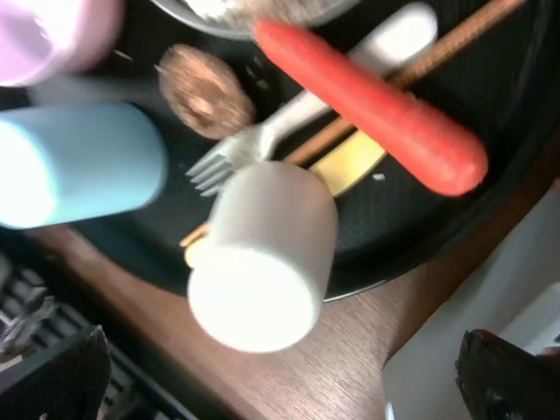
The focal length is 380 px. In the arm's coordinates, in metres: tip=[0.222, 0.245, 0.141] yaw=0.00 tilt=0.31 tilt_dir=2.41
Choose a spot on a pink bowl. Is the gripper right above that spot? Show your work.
Pink bowl: at (9, 42)
Where the gripper would land: (323, 255)
Gap right in the image ≈ -0.209 m
Gap up in the image ≈ 0.103 m
Image right, in the arm's axes = (cos(yaw), sin(yaw)) = (cos(0.00), sin(0.00)) = (1.000, 0.000)
Image up, in the arm's axes = (-sin(yaw), cos(yaw)) = (0.000, 1.000)
Move = gap right × image right + gap up × image up = -0.209 × (1.000, 0.000) + 0.103 × (0.000, 1.000) = (-0.209, 0.103) m
Target = tip + move = (0.222, 0.245) + (-0.209, 0.103) = (0.013, 0.348) m
Distance to move = √((-0.209)² + 0.103²) = 0.233 m
Lined up (within 0.02 m)? 0.233 ≥ 0.02, so no
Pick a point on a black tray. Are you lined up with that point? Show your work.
Black tray: at (502, 86)
Where the gripper would land: (323, 255)
Gap right in the image ≈ 0.080 m
Gap up in the image ≈ 0.074 m
Image right, in the arm's axes = (cos(yaw), sin(yaw)) = (cos(0.00), sin(0.00)) = (1.000, 0.000)
Image up, in the arm's axes = (-sin(yaw), cos(yaw)) = (0.000, 1.000)
Move = gap right × image right + gap up × image up = 0.080 × (1.000, 0.000) + 0.074 × (0.000, 1.000) = (0.080, 0.074) m
Target = tip + move = (0.222, 0.245) + (0.080, 0.074) = (0.302, 0.319) m
Distance to move = √(0.080² + 0.074²) = 0.109 m
Lined up (within 0.02 m)? 0.109 ≥ 0.02, so no
